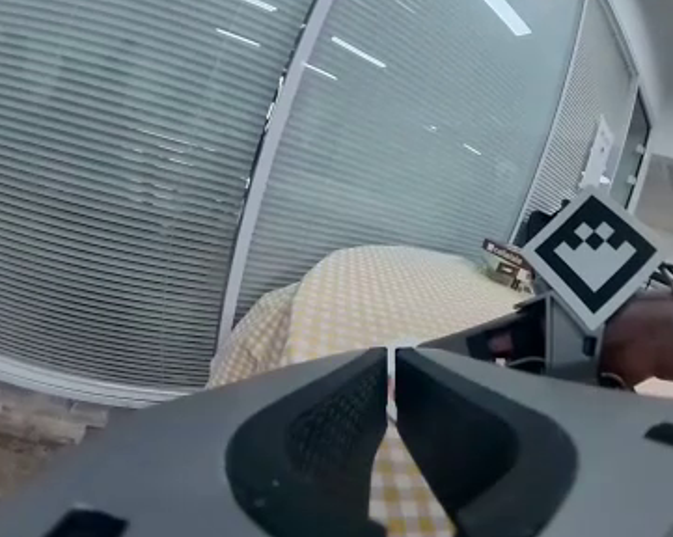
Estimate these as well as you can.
farther from lens, pixel (636, 123) or pixel (394, 131) = pixel (636, 123)
depth to pixel (582, 120) (cm) = 100.7
camera distance pixel (608, 153) minus pixel (237, 131) (cm) = 62.8
